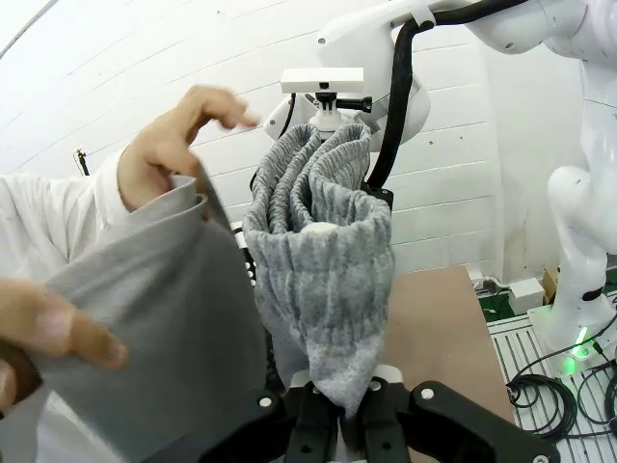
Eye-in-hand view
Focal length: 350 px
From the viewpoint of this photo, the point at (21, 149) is 78.2 in away.
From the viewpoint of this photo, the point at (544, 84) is 50.7 in away.
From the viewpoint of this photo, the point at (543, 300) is 54.2 in away.
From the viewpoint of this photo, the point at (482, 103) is 56.3 in away.
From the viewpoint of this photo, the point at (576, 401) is 19.3 in away.
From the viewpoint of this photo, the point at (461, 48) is 52.8 in away.
